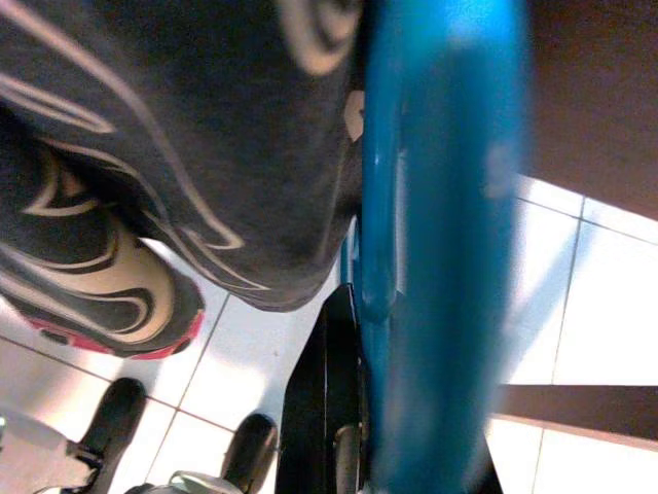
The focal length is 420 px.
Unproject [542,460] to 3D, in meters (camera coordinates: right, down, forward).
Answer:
(0.321, 0.336, 0.619)

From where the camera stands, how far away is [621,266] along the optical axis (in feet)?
2.358

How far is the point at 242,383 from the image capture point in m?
0.615

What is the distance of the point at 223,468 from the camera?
0.566 metres

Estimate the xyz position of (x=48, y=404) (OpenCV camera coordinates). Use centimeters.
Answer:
(-39.7, 23.7, 58.1)

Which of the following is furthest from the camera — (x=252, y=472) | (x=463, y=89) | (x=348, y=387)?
(x=252, y=472)

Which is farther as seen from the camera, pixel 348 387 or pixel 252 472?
pixel 252 472

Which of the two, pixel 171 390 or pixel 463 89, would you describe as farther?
pixel 171 390

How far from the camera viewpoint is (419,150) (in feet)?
0.159

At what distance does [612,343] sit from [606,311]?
0.053 meters

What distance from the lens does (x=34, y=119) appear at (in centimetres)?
6.6

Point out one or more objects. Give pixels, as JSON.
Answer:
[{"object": "blue hanger", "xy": [442, 236]}]

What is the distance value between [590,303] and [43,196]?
2.656ft

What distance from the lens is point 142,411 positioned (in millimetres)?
590

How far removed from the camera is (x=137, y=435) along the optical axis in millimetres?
579

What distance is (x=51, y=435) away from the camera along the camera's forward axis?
0.446 metres

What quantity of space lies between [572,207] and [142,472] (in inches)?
32.36

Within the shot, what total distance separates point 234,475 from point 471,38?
0.626 metres
